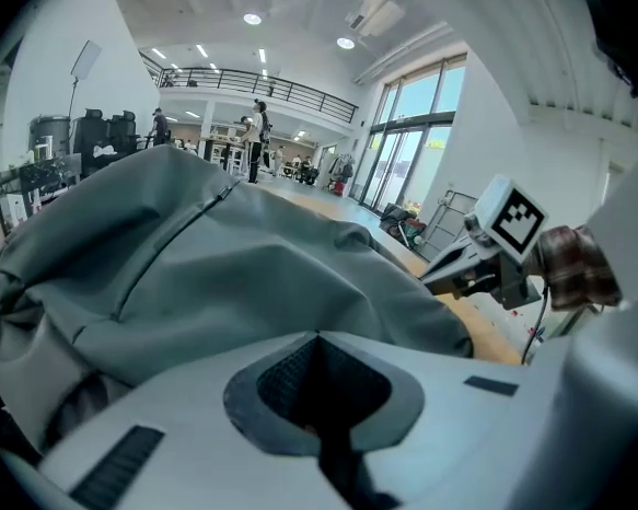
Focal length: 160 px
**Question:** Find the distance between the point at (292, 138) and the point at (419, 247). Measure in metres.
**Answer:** ~5.407 metres

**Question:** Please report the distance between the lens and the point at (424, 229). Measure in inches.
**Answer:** ~97.3 inches

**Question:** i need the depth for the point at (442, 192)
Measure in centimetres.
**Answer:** ~225.4 centimetres

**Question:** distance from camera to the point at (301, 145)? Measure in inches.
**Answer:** ~202.6 inches

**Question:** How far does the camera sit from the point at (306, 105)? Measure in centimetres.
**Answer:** ~414.8 centimetres

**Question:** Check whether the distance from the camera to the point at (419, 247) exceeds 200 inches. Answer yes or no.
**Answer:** no

